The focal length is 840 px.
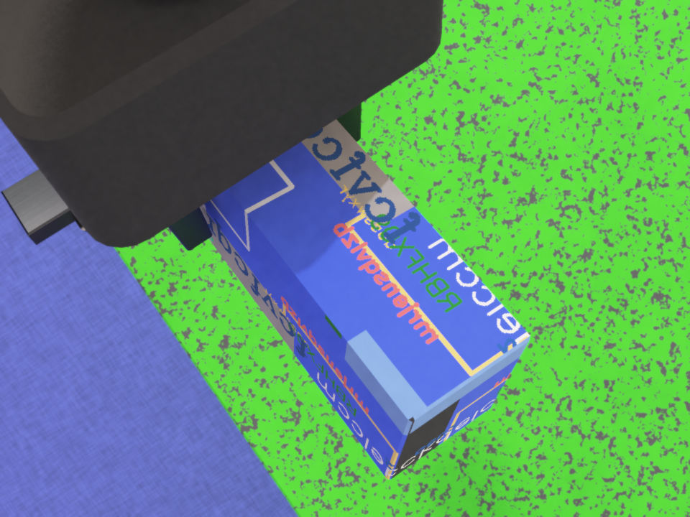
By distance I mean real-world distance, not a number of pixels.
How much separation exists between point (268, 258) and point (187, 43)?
3.24 inches

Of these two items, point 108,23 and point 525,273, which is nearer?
point 108,23

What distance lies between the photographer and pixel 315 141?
242mm

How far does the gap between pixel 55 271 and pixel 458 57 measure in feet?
2.971

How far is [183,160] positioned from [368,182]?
6.6cm

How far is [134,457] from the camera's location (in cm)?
131.2

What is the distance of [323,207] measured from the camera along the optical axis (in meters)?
0.231

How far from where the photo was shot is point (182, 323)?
1.915ft

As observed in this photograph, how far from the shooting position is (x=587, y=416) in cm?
58.8

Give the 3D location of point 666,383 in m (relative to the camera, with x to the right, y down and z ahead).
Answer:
(0.225, 0.088, 0.588)

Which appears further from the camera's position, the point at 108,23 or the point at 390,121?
the point at 390,121

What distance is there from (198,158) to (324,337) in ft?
0.208

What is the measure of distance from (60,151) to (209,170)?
40 mm

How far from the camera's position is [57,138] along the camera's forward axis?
15.8 cm

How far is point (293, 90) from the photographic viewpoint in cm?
19.0

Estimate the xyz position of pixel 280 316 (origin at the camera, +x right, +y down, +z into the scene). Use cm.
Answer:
(-1.9, 1.7, 25.2)

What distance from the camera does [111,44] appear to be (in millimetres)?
163

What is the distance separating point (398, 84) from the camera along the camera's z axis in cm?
57.6

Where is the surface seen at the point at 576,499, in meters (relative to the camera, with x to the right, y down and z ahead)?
(0.163, 0.170, 0.591)

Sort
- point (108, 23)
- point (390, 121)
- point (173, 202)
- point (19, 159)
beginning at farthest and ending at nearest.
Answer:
1. point (19, 159)
2. point (390, 121)
3. point (173, 202)
4. point (108, 23)

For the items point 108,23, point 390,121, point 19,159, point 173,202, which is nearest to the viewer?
point 108,23

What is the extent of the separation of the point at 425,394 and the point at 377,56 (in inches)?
3.24

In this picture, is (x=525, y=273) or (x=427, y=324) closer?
(x=427, y=324)
